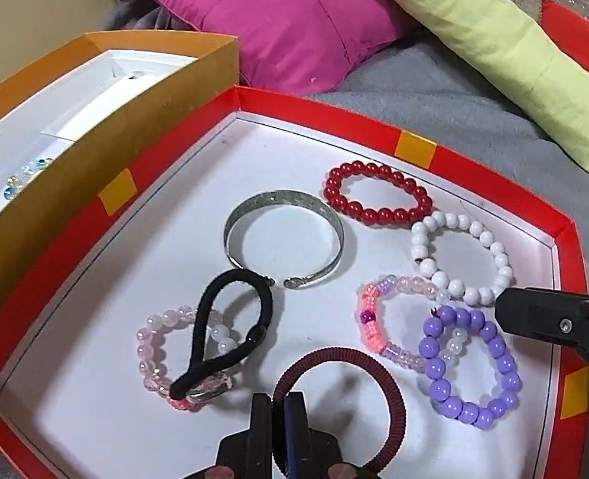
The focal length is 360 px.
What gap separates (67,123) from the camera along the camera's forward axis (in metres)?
0.265

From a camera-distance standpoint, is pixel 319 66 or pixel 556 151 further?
pixel 556 151

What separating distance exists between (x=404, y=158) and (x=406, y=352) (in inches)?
5.58

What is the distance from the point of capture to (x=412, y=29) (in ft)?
1.345

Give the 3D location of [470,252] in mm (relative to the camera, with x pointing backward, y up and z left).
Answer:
(-199, -4, -104)

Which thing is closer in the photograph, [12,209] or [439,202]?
[12,209]

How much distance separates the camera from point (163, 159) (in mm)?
216

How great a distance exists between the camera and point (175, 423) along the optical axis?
0.129 meters

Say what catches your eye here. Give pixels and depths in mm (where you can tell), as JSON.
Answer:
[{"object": "red tray", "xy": [570, 259], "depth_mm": 185}, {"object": "maroon hair tie", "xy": [390, 384]}, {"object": "black hair tie", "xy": [224, 330]}, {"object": "lime green cloth", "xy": [508, 41], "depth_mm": 317}, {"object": "clear blue bead bracelet", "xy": [26, 177]}, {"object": "pale pink bead bracelet", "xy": [147, 354]}]

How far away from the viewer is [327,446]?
0.086 meters

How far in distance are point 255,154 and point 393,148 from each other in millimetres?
93

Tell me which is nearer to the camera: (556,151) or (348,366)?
(348,366)

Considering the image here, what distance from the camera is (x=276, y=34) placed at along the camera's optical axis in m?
0.297

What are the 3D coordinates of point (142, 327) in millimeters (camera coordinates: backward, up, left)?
(-156, -39, 71)

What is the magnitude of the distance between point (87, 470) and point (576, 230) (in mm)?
307

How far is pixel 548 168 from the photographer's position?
0.313 meters

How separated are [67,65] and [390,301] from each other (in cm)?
37.6

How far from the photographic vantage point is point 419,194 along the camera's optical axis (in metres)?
0.220
